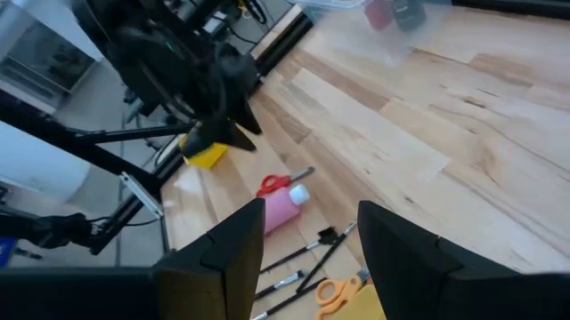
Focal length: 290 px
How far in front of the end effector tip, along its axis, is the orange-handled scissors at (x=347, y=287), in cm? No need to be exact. 18 centimeters
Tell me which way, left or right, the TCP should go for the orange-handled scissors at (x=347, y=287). right
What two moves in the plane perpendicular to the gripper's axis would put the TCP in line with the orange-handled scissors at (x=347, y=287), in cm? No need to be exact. 7 centimeters to the right and 22 centimeters down
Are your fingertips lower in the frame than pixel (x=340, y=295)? no
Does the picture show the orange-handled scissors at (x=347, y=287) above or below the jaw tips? below
